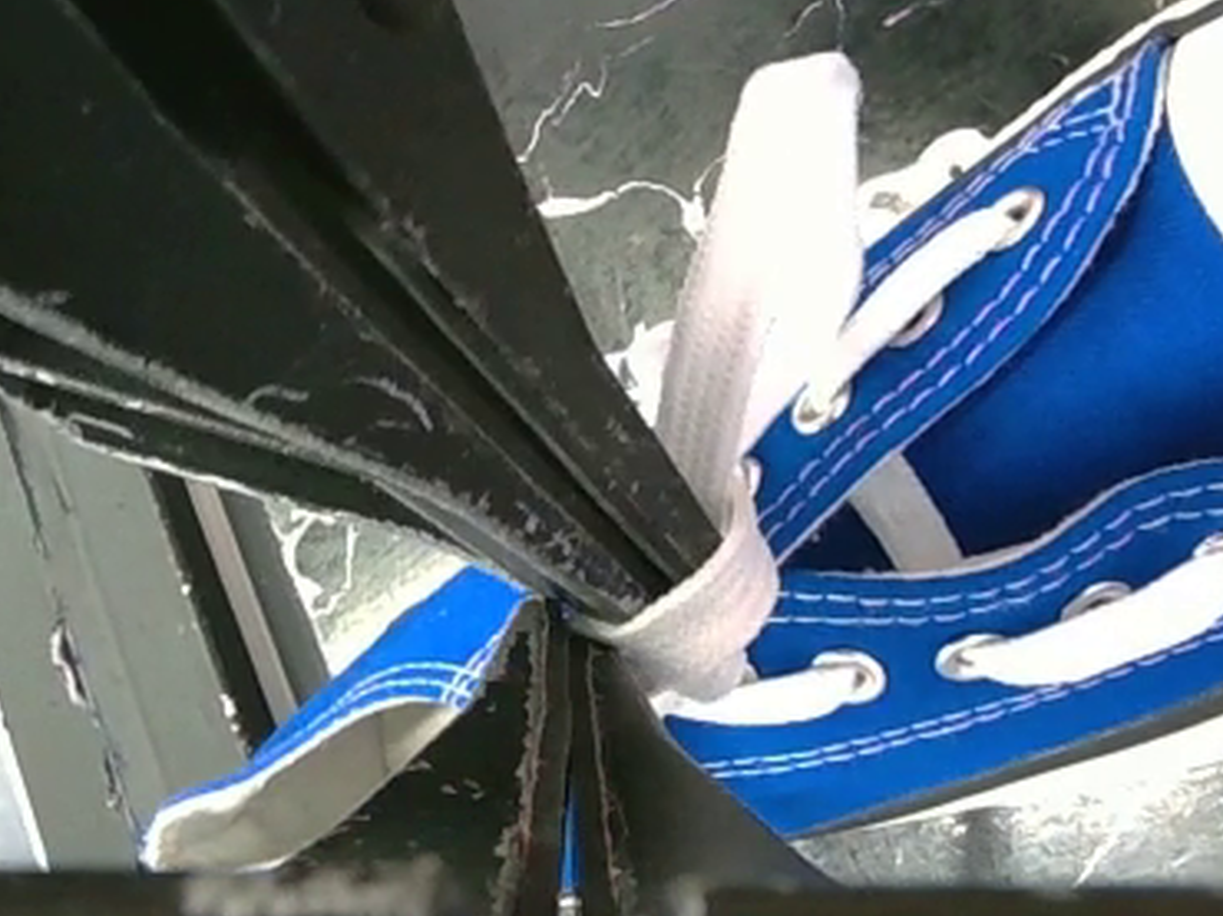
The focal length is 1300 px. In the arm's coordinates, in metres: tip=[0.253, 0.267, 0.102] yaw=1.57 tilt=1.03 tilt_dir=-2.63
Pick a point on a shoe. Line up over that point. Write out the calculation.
Shoe: at (1171, 441)
Spot straight below the gripper: (916, 588)
Offset right in the image ≈ 0.053 m
Offset up in the image ≈ 0.025 m
Image right, in the arm's axes = (cos(yaw), sin(yaw)) = (cos(1.57), sin(1.57)) = (0.001, 1.000)
Image up, in the arm's axes = (-sin(yaw), cos(yaw)) = (-1.000, 0.001)
Move = offset right × image right + offset up × image up = 0.053 × (0.001, 1.000) + 0.025 × (-1.000, 0.001) = (-0.025, 0.053) m
New position = tip + move = (0.253, 0.267) + (-0.025, 0.053) = (0.228, 0.320) m
Distance to move = √((-0.025)² + 0.053²) = 0.059 m
Already lined up (within 0.02 m)? 0.059 ≥ 0.02, so no
